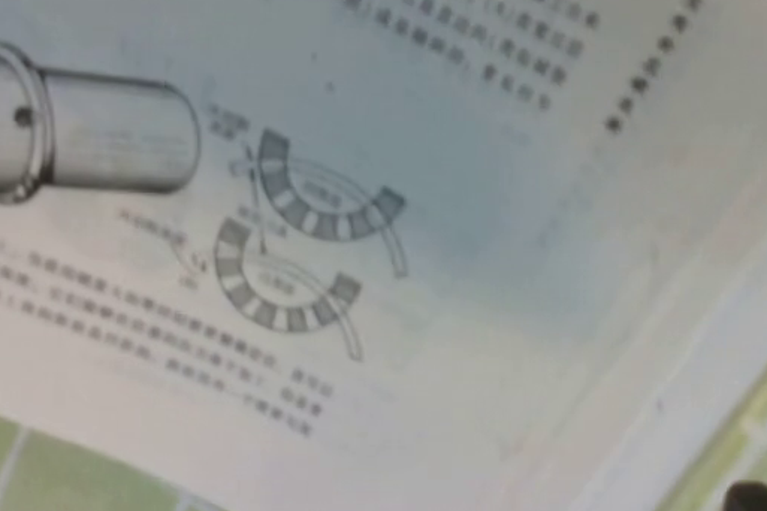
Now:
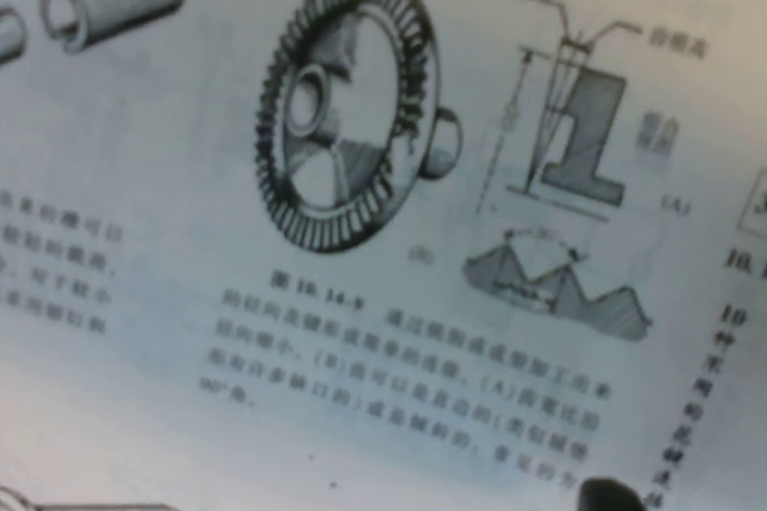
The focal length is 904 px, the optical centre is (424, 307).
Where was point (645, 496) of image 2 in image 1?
[607, 121]
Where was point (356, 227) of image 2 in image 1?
out of view
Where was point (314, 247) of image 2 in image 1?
out of view
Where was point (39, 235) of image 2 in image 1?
out of view
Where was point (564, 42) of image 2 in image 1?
out of view
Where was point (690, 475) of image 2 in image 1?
[651, 104]
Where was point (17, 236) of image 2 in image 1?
out of view
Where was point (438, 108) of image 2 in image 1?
out of view
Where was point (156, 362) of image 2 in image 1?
out of view
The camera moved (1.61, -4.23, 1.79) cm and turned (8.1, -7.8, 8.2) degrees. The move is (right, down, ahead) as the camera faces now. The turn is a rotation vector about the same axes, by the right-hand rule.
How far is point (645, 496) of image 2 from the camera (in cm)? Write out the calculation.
Match in image 1: (607, 121)
Lens distortion: small
Without the rotation = (607, 121) rotated by (-8.1, 7.8, -8.2) degrees = (714, 214)
Disparity in y = 214 − 496 = -282 px
Pixels from centre = 214 − 307 = -93 px
Depth = (focal length × move down − pixels from centre × move ahead) / disparity = (904 × (-4.23) − (-93) × 1.79) / (-282) = (-3823.92 − (-166.47)) / (-282) = -3657.45 / (-282) = 13.0 cm
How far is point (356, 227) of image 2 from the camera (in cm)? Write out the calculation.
Match in image 1: out of view, so can't triangulate
Estimated depth ≈ 13.1 cm
